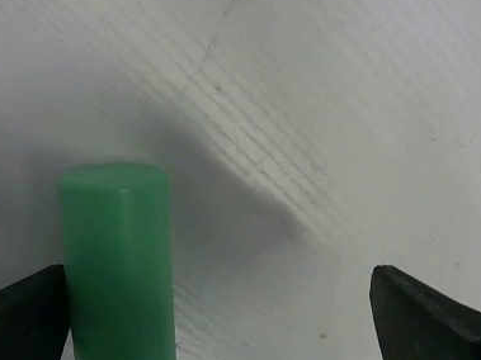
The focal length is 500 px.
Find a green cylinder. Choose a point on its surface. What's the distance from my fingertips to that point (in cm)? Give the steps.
Where the fingertips would meet: pixel (216, 299), depth ≈ 14.8 cm
Green cylinder: pixel (116, 226), depth ≈ 12.2 cm
Ahead = object depth − fingertip depth = 12.2 − 14.8 = -2.6 cm
Right of the fingertips ≈ -2.3 cm
Down from the fingertips ≈ -2.2 cm
Distance = √(ahead² + right² + down²) = √((-2.6)² + (-2.3)² + (-2.2)²) = 4.1 cm
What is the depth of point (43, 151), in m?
0.14
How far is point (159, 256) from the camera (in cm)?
13.2
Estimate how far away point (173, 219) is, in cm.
15.3
